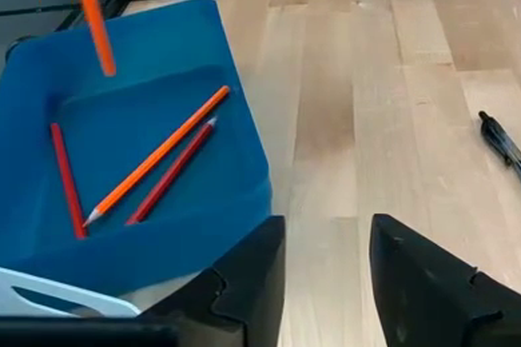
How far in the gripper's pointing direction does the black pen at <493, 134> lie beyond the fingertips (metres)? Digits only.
0.210
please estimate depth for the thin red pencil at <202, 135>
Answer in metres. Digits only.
0.358
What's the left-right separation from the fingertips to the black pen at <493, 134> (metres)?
right 0.139
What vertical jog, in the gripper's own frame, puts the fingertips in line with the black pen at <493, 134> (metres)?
down 0.036
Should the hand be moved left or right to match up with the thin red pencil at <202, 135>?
left
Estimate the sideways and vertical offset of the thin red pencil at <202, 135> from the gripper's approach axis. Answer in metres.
left 0.084 and down 0.048
